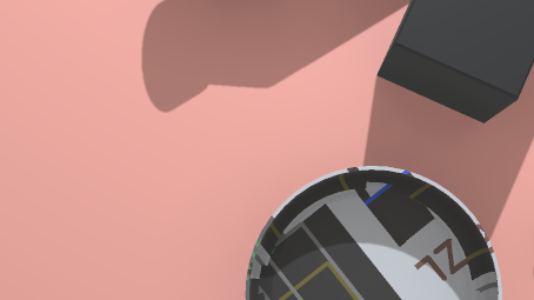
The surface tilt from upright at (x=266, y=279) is 43 deg.
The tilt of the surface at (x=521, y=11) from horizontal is 0 deg.
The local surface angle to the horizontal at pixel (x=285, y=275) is 0 deg.
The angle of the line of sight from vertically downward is 9 deg.
